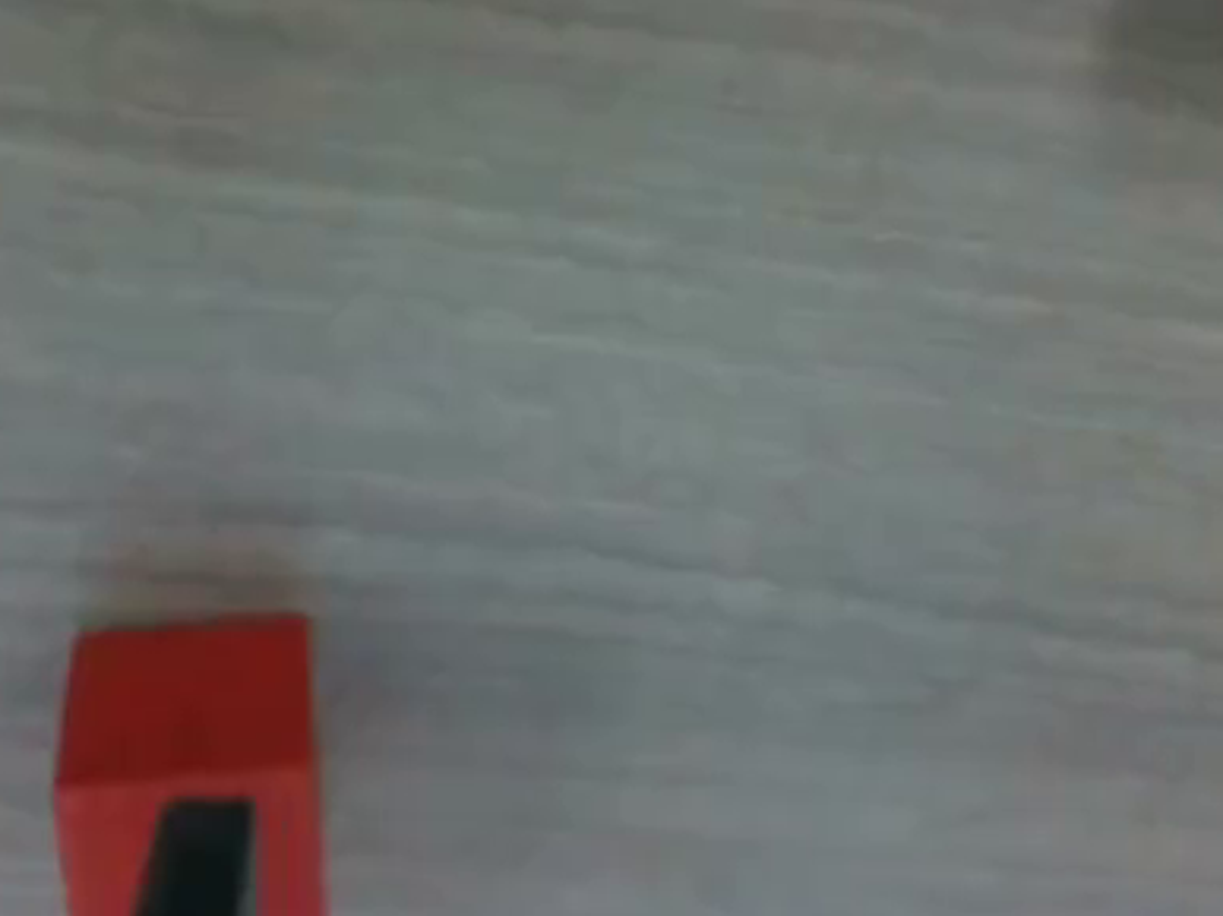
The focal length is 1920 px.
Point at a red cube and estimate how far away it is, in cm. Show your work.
Pixel: (188, 715)
Edge pixels: (54, 789), (316, 773)
Span in pixels = √((316 - 54)² + (789 - 773)²) = 262 px
Actual span ≈ 2.5 cm
Depth = focal length × actual span / span in pixels = 1920 × 2.5 / 262 = 18.3 cm
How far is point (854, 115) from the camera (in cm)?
19.6
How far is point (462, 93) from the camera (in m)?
0.192
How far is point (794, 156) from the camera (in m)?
0.197
